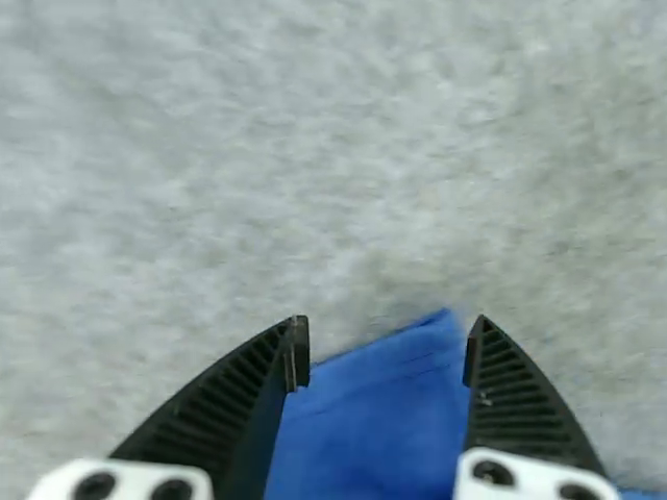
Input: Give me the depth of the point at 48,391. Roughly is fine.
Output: 16 centimetres
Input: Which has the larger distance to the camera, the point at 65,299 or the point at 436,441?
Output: the point at 436,441
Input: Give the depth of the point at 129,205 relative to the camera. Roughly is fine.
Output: 15 centimetres
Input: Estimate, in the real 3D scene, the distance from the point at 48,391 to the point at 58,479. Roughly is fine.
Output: 10 centimetres
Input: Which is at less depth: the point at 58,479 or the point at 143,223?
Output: the point at 58,479
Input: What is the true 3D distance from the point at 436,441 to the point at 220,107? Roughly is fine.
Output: 14 centimetres
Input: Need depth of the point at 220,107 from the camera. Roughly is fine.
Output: 14 centimetres
